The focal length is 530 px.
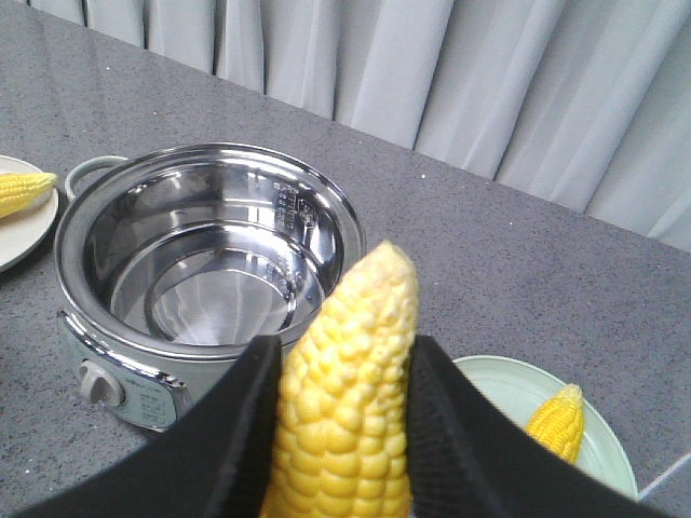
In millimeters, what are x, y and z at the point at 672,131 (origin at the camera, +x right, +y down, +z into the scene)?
(387, -132, 636)

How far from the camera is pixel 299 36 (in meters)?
0.76

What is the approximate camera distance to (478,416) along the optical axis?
0.08 m

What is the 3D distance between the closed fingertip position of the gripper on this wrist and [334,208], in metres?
0.35

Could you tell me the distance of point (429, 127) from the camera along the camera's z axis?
761 millimetres

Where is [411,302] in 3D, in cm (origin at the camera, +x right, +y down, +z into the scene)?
(1.4, 1.3, 11.1)

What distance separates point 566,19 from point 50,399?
2.110 ft

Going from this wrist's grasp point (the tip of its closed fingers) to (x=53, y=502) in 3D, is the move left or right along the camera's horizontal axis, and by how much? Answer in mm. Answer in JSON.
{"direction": "left", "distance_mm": 33}

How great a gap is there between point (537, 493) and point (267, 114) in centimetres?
77.4

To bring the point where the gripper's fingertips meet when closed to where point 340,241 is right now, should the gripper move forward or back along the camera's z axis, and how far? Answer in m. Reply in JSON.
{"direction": "forward", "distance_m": 0.333}

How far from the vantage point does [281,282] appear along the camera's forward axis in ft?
1.69

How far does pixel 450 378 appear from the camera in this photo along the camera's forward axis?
9.2 centimetres

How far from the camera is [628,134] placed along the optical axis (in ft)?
2.15

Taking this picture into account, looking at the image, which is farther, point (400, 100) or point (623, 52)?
point (400, 100)

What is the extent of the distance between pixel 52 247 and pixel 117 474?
57.1cm

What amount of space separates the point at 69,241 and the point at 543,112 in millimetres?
568

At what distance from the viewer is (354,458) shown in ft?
0.30

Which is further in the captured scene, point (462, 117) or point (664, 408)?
point (462, 117)

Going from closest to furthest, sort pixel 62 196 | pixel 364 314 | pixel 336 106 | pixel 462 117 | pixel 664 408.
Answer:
pixel 364 314 → pixel 664 408 → pixel 62 196 → pixel 462 117 → pixel 336 106

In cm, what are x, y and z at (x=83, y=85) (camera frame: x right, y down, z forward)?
(-38.0, -22.8, 78.0)

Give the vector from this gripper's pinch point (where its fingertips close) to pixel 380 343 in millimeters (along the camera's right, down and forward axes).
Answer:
(7, -10, -17)

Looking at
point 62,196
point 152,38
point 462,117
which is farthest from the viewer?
point 152,38

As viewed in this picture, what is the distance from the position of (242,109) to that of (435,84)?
0.28 metres

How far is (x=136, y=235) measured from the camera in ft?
1.58

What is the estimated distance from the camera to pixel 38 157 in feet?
2.17

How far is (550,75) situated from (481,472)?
2.203ft

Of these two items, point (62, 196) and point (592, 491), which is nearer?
point (592, 491)
